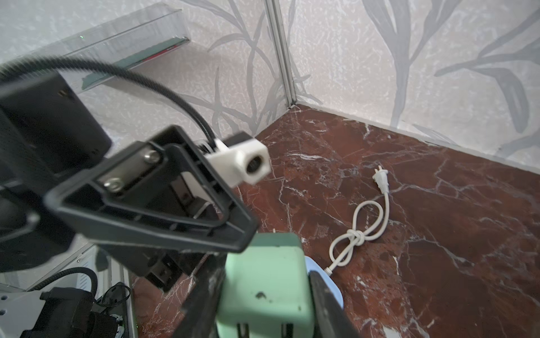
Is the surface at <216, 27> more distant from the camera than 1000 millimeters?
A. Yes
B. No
B
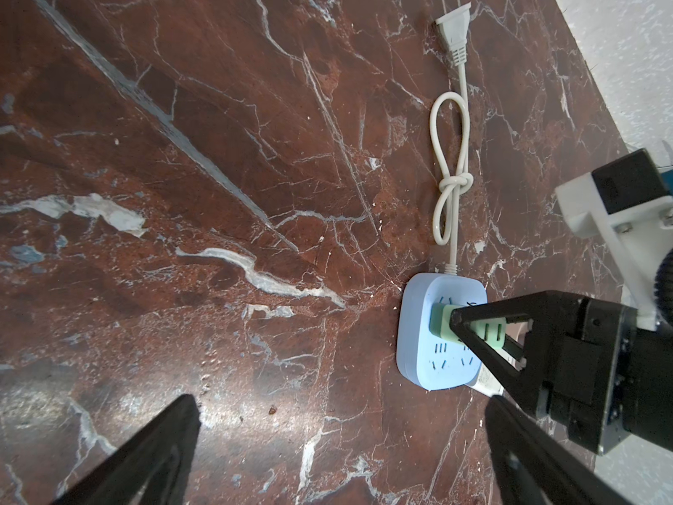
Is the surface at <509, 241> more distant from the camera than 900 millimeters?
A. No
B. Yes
A
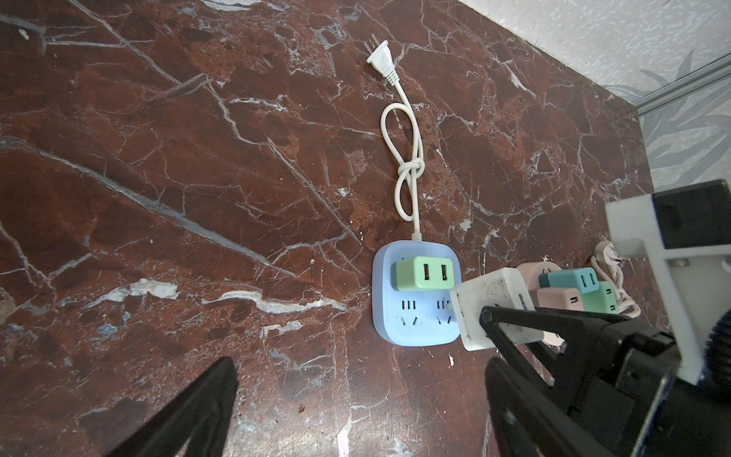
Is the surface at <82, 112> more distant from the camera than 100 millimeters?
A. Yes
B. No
A
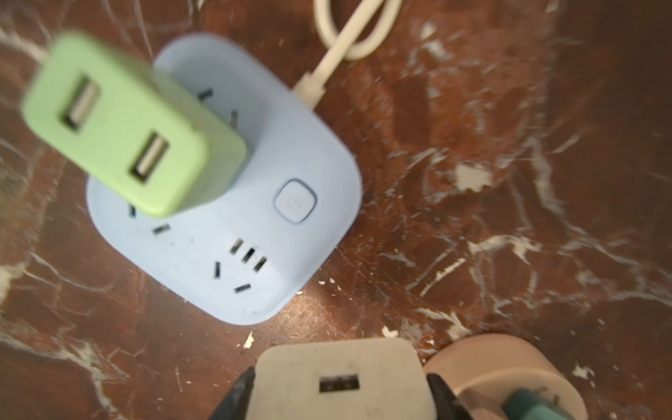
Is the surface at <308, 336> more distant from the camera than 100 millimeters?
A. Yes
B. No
A
